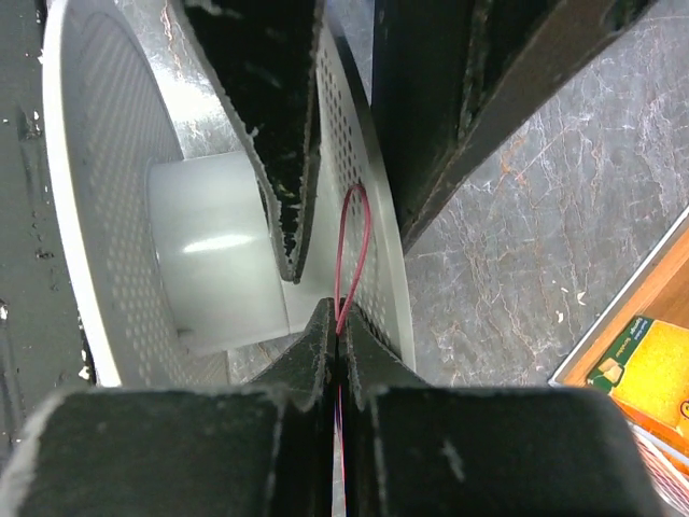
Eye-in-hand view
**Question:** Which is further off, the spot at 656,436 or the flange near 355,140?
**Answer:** The spot at 656,436 is the farther one.

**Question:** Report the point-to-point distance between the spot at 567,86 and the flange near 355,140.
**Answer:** It comes to 29.9 centimeters.

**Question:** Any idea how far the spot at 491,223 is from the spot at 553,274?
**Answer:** Around 7.3 centimeters.

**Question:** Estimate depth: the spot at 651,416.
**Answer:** The camera is 28.6 centimeters from the spot at 651,416.

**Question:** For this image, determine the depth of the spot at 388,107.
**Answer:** Estimated at 9.5 centimeters.

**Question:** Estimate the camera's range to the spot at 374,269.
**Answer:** It's roughly 10.7 centimeters from the lens.

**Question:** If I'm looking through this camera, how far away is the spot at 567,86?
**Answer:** Looks like 32.1 centimeters.

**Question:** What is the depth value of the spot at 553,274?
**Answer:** Close to 34.0 centimeters.

